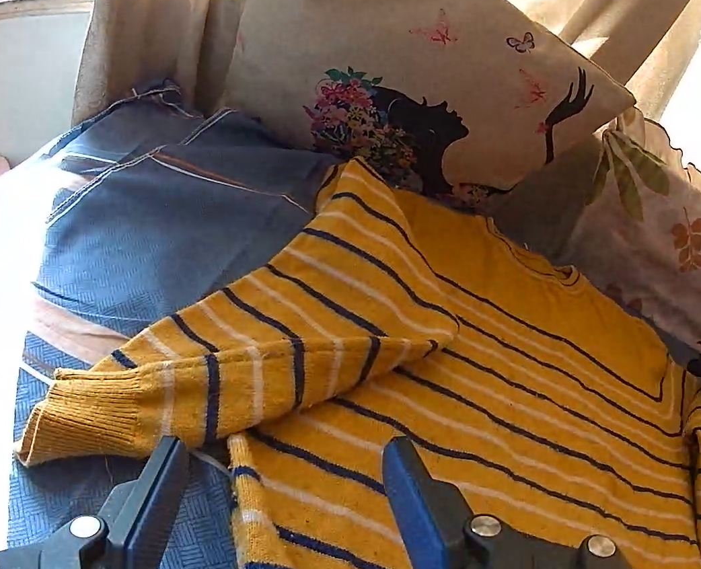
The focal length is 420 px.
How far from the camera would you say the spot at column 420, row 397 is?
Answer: ~237 mm.
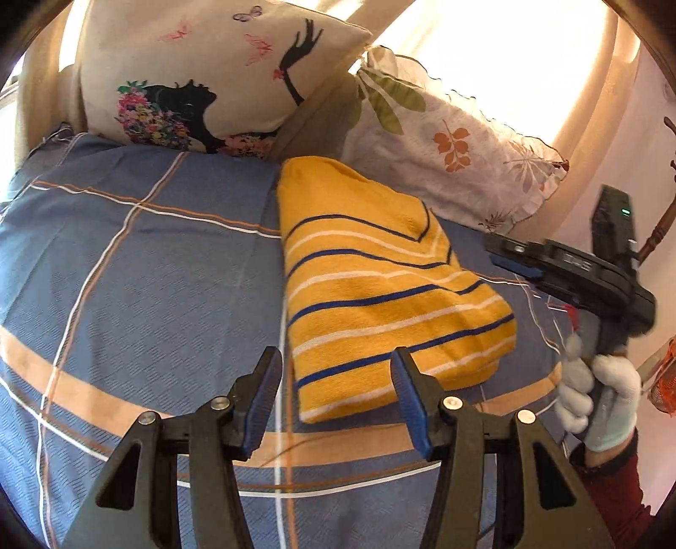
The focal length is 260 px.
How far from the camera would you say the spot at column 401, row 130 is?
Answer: ~326 mm.
